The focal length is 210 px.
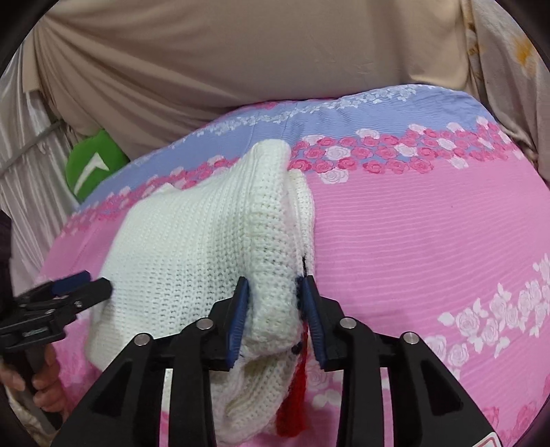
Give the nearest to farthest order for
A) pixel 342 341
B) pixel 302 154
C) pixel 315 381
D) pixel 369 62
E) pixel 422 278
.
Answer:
pixel 342 341 < pixel 315 381 < pixel 422 278 < pixel 302 154 < pixel 369 62

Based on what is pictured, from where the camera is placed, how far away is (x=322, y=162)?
0.978 feet

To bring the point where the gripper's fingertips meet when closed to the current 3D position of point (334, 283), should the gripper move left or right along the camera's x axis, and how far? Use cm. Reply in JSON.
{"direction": "right", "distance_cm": 5.0}

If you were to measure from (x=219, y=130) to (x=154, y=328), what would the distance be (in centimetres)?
48.4

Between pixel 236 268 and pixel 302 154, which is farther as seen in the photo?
pixel 302 154

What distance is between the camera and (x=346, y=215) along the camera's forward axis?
0.228 meters

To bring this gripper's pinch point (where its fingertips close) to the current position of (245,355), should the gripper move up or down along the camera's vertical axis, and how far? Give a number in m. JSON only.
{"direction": "down", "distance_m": 0.030}

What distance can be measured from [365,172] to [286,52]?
0.395 metres

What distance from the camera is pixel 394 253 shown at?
17.6 cm

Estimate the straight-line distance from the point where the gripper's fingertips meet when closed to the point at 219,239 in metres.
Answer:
0.053

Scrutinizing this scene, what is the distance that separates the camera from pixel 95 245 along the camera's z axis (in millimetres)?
357

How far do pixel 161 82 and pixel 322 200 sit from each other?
610mm

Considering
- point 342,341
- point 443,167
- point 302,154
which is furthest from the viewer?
point 302,154

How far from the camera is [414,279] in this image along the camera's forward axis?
151 mm

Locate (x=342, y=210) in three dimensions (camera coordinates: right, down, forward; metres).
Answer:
(0.076, -0.024, 0.234)

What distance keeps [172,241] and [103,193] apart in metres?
0.635

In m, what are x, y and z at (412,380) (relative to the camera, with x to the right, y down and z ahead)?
(0.043, 0.047, 0.045)

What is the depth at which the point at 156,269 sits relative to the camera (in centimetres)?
15.0

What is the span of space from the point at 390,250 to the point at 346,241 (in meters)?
0.046

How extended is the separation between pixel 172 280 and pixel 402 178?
281 mm

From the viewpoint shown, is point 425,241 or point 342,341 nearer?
point 342,341

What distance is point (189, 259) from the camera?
5.82 inches

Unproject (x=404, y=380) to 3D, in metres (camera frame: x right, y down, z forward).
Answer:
(0.044, 0.051, 0.050)

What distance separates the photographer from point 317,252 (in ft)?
0.686

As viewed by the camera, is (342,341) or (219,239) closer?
(342,341)

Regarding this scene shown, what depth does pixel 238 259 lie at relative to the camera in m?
0.129

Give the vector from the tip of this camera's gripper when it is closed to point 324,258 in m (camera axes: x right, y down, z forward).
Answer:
(0.046, -0.011, 0.072)
